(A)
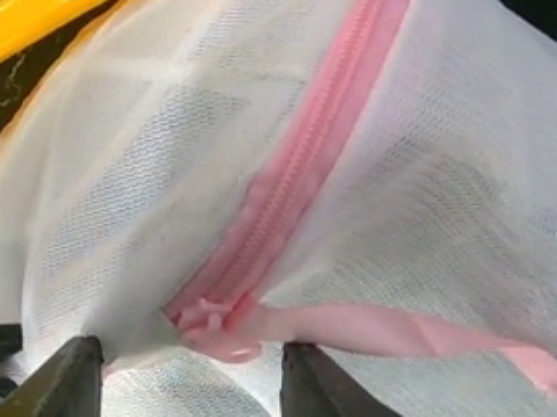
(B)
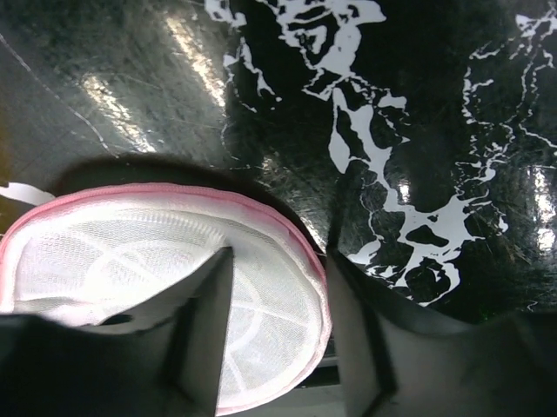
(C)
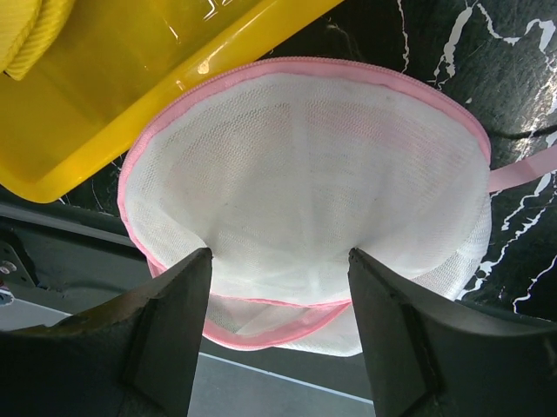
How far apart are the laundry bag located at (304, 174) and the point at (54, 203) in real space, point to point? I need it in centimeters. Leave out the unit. 23.6
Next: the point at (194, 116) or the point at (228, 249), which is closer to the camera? point at (194, 116)
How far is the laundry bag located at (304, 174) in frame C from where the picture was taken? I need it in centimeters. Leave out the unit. 12.3
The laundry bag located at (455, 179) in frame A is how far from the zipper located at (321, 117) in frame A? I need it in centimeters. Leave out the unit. 2.8
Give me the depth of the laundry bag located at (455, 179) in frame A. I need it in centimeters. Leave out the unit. 14.4
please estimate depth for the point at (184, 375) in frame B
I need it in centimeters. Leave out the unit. 7.6
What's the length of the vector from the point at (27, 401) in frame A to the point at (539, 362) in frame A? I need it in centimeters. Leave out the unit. 10.1
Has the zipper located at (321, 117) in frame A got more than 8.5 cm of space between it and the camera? Yep
